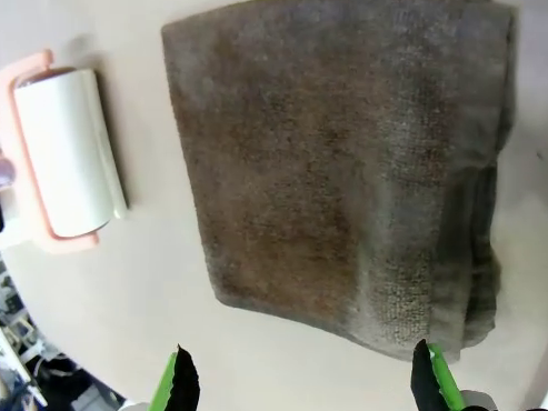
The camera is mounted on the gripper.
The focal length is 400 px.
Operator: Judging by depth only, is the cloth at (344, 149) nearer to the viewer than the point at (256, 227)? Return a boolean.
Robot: True
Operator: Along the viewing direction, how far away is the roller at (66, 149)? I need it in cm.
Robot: Around 23.0 cm.
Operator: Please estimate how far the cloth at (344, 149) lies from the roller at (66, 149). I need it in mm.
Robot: Just about 172 mm.
